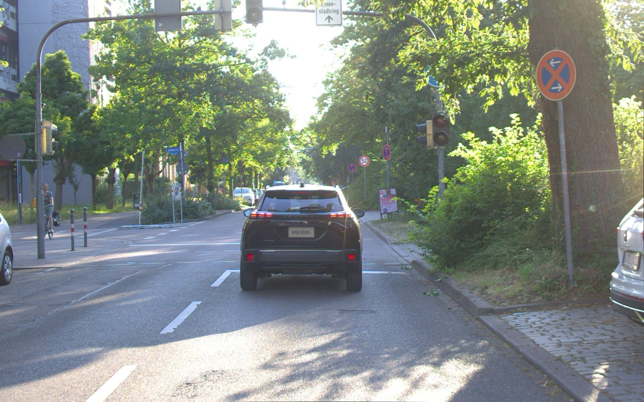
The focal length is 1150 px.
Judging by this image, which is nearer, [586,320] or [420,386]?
[420,386]

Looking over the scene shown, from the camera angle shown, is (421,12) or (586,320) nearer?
(586,320)

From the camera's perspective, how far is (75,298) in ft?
54.0

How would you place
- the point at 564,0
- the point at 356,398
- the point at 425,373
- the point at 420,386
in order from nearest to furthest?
the point at 356,398
the point at 420,386
the point at 425,373
the point at 564,0

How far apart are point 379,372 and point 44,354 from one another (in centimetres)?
325

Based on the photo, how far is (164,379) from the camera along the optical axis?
9235mm

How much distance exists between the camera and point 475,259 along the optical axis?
18550mm

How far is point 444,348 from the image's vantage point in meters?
11.2

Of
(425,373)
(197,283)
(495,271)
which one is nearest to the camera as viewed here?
(425,373)

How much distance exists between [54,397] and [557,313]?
6.67 m

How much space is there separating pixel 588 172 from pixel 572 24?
181 cm

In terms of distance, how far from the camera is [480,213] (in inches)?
748

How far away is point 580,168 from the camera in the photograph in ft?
46.3

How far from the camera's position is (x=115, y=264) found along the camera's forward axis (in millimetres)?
24096

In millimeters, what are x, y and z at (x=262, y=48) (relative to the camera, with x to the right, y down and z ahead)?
(-2842, -7291, 56617)

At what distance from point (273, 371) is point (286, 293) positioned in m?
7.09

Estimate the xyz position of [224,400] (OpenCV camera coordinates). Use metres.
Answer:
(-0.69, 1.46, 8.30)

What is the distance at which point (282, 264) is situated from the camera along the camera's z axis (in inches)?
616

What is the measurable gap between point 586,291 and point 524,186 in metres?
3.76

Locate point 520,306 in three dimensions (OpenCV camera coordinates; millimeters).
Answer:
(2371, 1288, 13586)

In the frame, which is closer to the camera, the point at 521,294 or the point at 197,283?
the point at 521,294

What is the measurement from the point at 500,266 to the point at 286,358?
23.6ft

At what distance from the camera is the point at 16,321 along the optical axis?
13.8m
